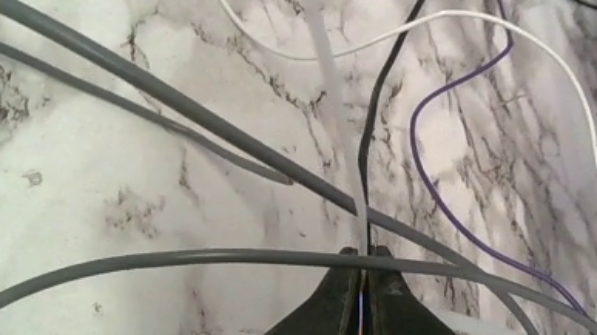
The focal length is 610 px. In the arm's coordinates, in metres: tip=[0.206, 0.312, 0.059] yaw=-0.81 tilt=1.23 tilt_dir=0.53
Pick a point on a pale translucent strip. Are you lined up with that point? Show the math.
Pale translucent strip: pixel (323, 53)
Spot straight below the gripper: (274, 288)
Error right in the image ≈ 0.013 m
Error up in the image ≈ 0.084 m
Image right, in the arm's axes = (cos(yaw), sin(yaw)) = (cos(-0.81), sin(-0.81)) = (0.689, -0.724)
Image up, in the arm's axes = (-sin(yaw), cos(yaw)) = (0.724, 0.689)
Move = error right × image right + error up × image up = 0.013 × (0.689, -0.724) + 0.084 × (0.724, 0.689) = (0.070, 0.048) m
Target = tip + move = (0.206, 0.312) + (0.070, 0.048) = (0.276, 0.360) m
Length of the move = √(0.070² + 0.048²) = 0.085 m
Lined up (within 0.02 m)? 0.085 ≥ 0.02, so no
